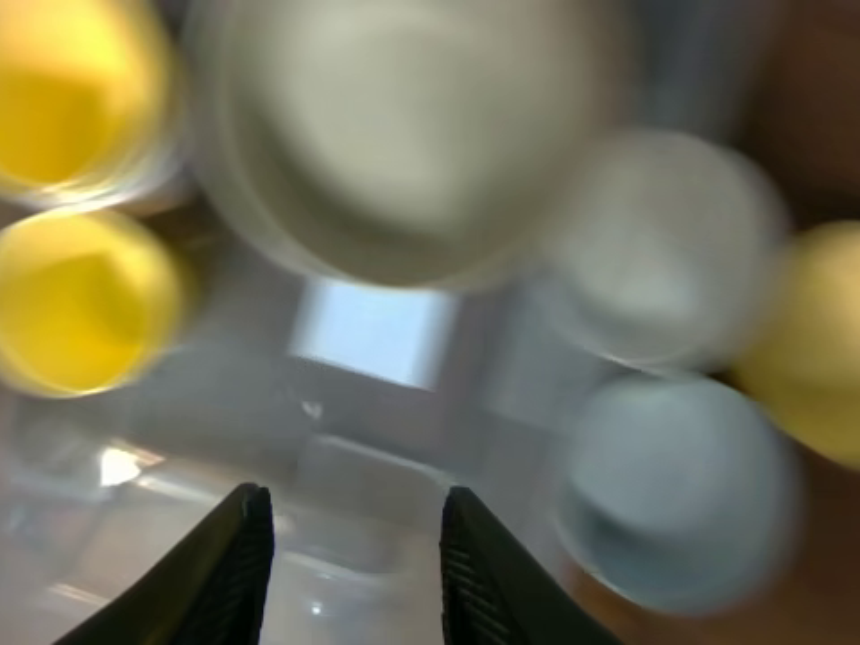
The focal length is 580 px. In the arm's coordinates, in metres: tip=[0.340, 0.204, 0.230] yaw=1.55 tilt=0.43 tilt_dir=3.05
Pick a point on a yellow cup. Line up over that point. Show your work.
Yellow cup: at (834, 366)
Where the gripper would land: (337, 381)
Error right in the picture ≈ 0.296 m
Error up in the picture ≈ 0.010 m
Picture right, in the arm's axes = (cos(yaw), sin(yaw)) = (cos(1.55), sin(1.55)) = (0.021, 1.000)
Picture up, in the arm's axes = (-sin(yaw), cos(yaw)) = (-1.000, 0.021)
Move = error right × picture right + error up × picture up = 0.296 × (0.021, 1.000) + 0.010 × (-1.000, 0.021) = (-0.004, 0.296) m
Goal = tip + move = (0.340, 0.204) + (-0.004, 0.296) = (0.336, 0.500) m
Length of the move = √((-0.004)² + 0.296²) = 0.296 m
Lined up to begin with (within 0.02 m)? 0.296 ≥ 0.02, so no
